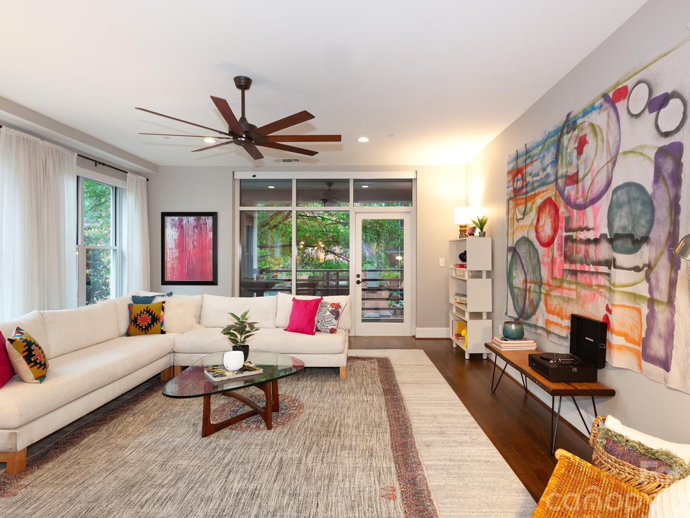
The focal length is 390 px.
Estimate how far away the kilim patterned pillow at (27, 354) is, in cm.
253.3
